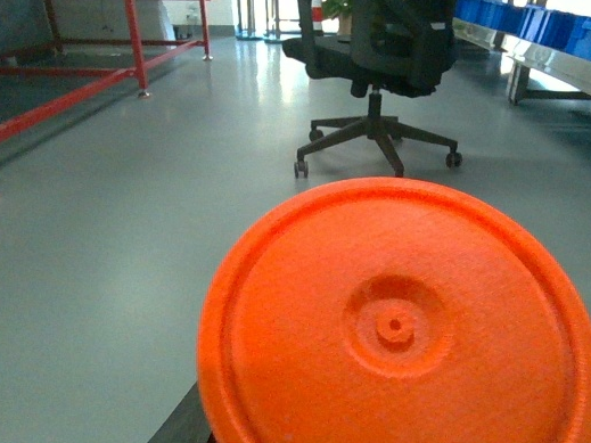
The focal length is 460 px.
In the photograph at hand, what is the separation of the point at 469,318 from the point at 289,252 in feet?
0.087

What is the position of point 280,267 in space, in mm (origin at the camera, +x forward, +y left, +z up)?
(64, 2, -6)

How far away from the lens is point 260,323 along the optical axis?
0.063 m

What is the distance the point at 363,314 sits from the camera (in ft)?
0.206

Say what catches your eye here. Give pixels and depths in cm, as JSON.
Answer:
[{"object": "orange disc", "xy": [400, 349], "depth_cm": 6.2}]

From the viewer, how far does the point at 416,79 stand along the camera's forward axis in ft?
4.775

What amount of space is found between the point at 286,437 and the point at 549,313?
0.040 metres

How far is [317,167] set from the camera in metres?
1.766

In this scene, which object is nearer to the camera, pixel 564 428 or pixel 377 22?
pixel 564 428

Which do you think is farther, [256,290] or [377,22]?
[377,22]

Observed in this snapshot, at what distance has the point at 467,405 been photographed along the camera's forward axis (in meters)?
0.060

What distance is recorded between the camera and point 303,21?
1.536 meters

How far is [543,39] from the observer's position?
203.2 cm

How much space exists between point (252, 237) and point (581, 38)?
7.037ft

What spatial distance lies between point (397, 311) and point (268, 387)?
0.021m

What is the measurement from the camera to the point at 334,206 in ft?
0.218

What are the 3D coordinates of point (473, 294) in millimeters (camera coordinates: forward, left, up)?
(62, -25, -10)
